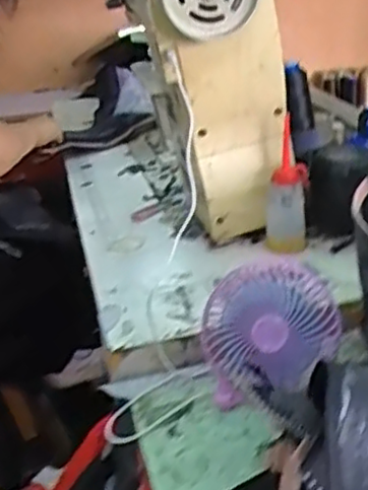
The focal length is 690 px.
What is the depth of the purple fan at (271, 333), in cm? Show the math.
Endpoints: (282, 259), (282, 390)
Real span ≈ 13.1 cm
Span in pixels = 390 - 259 = 131 px
Distance from the camera = focal length · real span / span in pixels = 690 · 13.1 / 131 = 69.0 cm
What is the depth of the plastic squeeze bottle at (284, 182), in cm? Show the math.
Endpoints: (287, 112), (284, 253)
Real span ≈ 19.1 cm
Span in pixels = √((287 - 284)² + (253 - 112)²) = 141 px
Distance from the camera = focal length · real span / span in pixels = 690 · 19.1 / 141 = 93.5 cm
